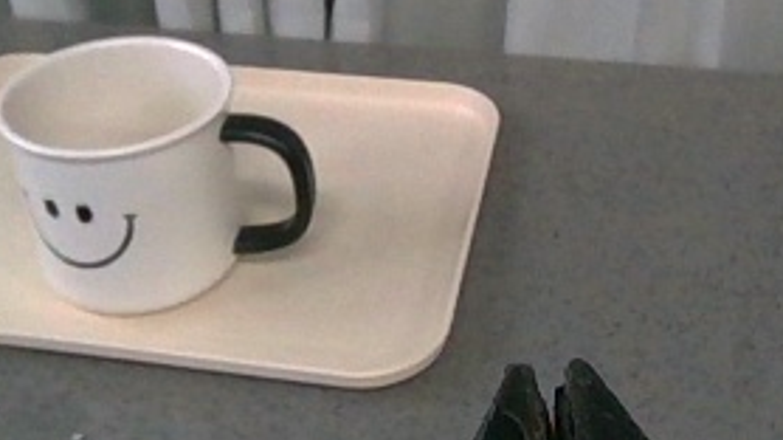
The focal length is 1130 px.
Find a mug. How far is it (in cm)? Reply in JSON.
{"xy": [116, 238], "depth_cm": 43.9}
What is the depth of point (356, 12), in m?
0.678
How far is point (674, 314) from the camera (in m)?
0.476
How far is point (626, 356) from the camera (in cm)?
45.4
